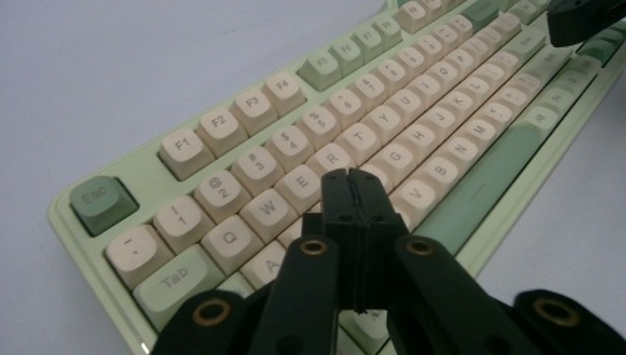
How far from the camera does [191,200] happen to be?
127 millimetres

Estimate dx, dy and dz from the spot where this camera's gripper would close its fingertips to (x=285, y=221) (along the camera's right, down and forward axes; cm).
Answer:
(-2.1, 1.0, 1.7)

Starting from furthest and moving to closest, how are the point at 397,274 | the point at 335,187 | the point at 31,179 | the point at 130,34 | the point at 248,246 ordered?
1. the point at 130,34
2. the point at 31,179
3. the point at 248,246
4. the point at 335,187
5. the point at 397,274

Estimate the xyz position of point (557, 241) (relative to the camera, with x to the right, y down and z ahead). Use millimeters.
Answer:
(126, 33, 164)

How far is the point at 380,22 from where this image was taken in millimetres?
197

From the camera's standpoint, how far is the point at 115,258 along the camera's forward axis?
0.368 feet

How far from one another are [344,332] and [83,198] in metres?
0.107

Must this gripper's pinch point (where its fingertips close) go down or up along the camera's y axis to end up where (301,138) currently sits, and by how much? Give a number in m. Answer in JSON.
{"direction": "up", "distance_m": 0.026}

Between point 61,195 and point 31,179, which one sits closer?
point 61,195

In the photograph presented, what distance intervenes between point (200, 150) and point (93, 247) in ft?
0.178

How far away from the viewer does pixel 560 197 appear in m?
0.179

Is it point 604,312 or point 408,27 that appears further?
point 408,27

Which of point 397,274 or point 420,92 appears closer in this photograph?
point 397,274

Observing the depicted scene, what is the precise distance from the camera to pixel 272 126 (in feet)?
0.516

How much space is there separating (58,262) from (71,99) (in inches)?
4.31

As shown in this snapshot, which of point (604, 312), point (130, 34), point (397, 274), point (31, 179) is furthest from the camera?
point (130, 34)

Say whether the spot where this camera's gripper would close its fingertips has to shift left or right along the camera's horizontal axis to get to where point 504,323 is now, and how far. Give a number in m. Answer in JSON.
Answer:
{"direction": "right", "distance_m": 0.019}

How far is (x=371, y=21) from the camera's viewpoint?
197mm

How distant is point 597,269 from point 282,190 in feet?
0.522

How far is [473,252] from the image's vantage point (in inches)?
5.25

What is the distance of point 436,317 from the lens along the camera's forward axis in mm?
50

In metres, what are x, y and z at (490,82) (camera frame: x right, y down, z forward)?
(0.104, -0.056, 0.187)

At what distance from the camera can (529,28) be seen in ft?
0.725

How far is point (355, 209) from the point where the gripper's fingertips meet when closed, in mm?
34

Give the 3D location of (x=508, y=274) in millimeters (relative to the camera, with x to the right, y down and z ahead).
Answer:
(94, 46, 153)

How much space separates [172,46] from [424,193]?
20.6cm

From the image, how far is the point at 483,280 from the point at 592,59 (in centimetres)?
17.0
